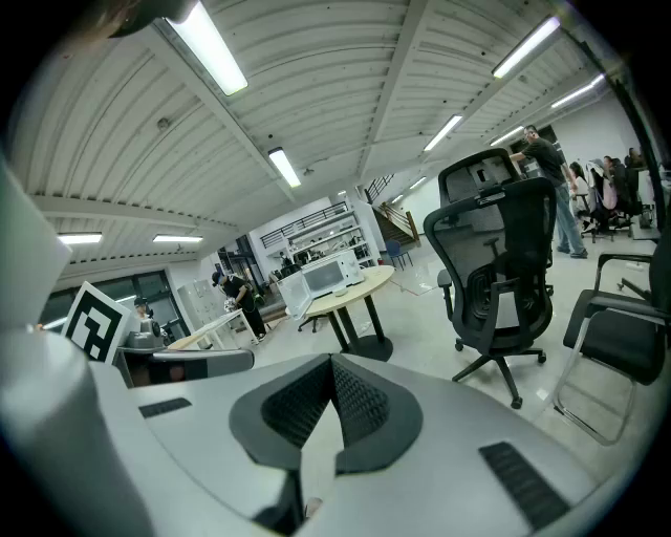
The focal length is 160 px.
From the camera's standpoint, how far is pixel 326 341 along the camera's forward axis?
2.022 m

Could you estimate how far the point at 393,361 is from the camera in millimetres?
1212

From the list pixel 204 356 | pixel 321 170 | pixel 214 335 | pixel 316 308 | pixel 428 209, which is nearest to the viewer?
pixel 204 356

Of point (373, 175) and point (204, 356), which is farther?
point (373, 175)

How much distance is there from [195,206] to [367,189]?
5.072 m

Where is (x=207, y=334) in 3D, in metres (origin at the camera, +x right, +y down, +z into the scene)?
(-1.776, 0.841, 1.844)

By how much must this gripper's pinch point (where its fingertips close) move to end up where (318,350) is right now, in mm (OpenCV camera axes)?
(-163, 890, 1755)

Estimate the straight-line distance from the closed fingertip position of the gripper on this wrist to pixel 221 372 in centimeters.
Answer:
10.5

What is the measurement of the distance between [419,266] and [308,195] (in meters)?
3.488

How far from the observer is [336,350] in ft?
5.692

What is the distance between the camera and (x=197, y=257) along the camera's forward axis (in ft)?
13.929

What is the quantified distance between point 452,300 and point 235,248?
6.015 metres

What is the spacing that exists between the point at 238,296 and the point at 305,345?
5.531ft

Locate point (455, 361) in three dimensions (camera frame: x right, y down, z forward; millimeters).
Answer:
(905, 633, 905)

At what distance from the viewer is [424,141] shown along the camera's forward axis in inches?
115.91

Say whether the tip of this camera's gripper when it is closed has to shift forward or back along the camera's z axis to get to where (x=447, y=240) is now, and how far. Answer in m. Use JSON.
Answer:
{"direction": "forward", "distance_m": 0.424}

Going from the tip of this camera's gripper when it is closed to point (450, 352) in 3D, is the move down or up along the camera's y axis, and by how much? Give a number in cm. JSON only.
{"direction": "down", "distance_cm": 55.9}

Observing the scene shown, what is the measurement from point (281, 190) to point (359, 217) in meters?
2.113

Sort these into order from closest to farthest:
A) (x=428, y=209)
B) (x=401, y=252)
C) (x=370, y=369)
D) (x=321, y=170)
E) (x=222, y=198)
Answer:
1. (x=370, y=369)
2. (x=222, y=198)
3. (x=321, y=170)
4. (x=401, y=252)
5. (x=428, y=209)

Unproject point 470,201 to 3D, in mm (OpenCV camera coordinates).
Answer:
(452, -239, 395)

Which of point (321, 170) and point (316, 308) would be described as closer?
point (316, 308)

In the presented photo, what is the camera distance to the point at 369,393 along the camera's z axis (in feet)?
0.220

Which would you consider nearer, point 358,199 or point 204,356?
point 204,356

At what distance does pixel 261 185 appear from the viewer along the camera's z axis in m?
2.871

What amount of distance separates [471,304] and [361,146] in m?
3.311

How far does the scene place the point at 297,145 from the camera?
2.152m

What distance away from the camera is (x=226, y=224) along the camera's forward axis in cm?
380.8
